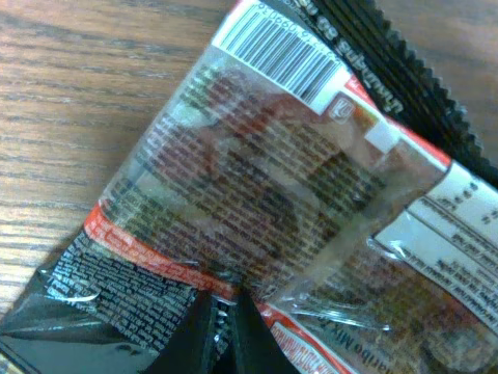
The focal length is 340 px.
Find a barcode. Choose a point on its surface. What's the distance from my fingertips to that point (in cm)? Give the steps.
Where the fingertips would meet: pixel (218, 306), depth ~ 9.5 cm
Barcode: pixel (261, 39), depth ~ 7.7 cm
Ahead = object depth - fingertip depth = 7.7 - 9.5 = -1.8 cm
Right of the fingertips ~ 1.0 cm
Down from the fingertips ~ -6.7 cm
Straight-line distance = sqrt(ahead**2 + right**2 + down**2) = sqrt((-1.8)**2 + 1.0**2 + (-6.7)**2) = 7.0 cm
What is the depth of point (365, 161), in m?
0.082
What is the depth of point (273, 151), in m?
0.082
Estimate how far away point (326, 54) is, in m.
0.077
